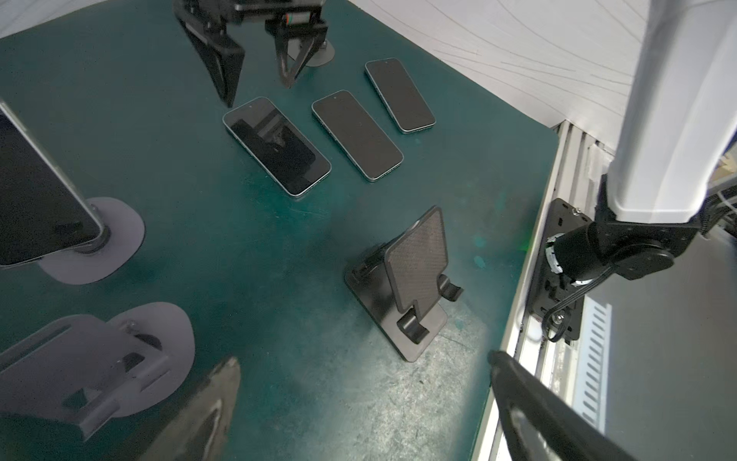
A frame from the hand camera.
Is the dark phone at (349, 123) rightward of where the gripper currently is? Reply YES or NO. NO
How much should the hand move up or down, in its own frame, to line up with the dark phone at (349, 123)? 3.7 centimeters up
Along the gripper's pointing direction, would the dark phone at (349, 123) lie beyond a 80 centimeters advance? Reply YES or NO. NO
